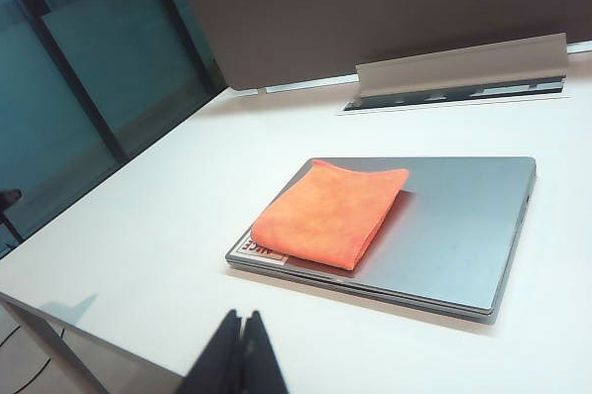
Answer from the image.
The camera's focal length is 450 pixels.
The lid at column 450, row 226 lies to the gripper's right.
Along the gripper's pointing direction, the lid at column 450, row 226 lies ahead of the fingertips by 0.31 metres.
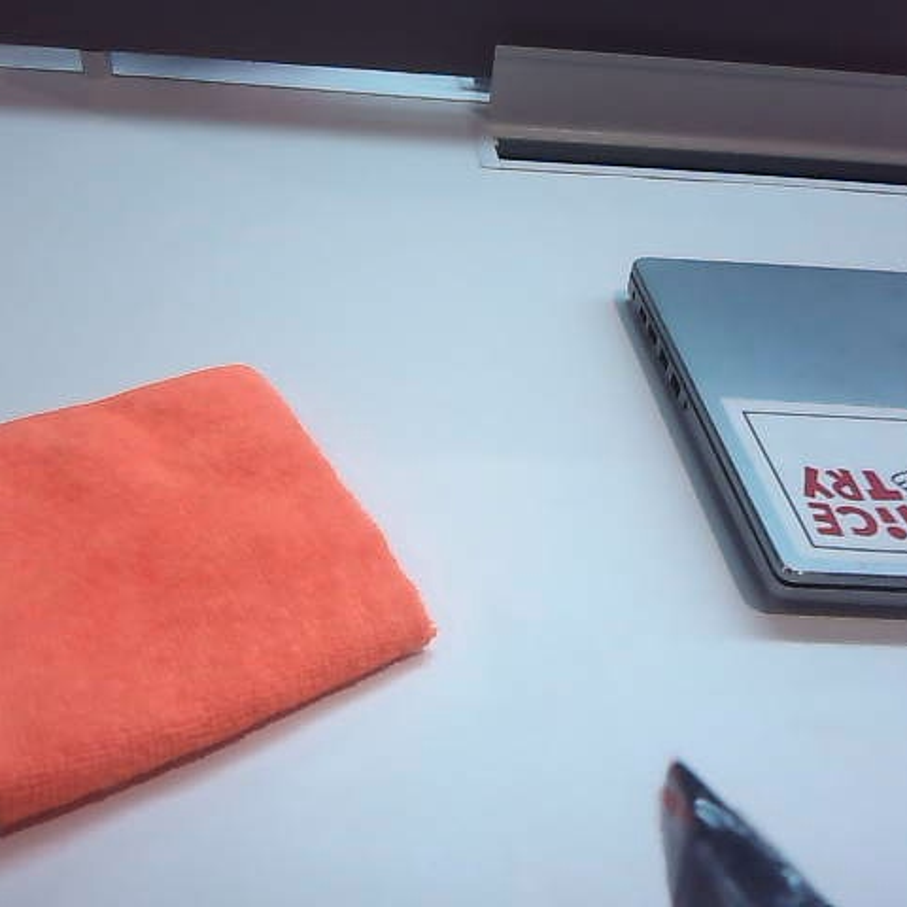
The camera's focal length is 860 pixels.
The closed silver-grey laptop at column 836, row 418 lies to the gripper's right.
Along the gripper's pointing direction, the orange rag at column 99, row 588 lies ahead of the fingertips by 0.14 metres.
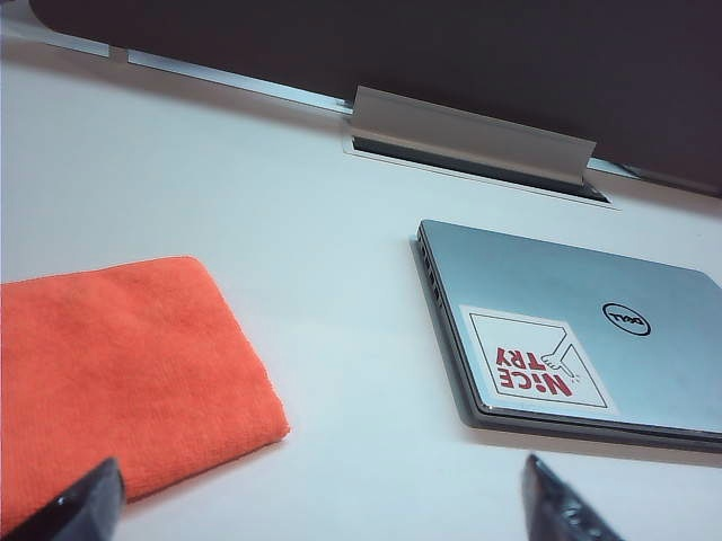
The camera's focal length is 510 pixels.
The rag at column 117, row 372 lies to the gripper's left.
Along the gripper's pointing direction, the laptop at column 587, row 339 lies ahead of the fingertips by 0.25 metres.
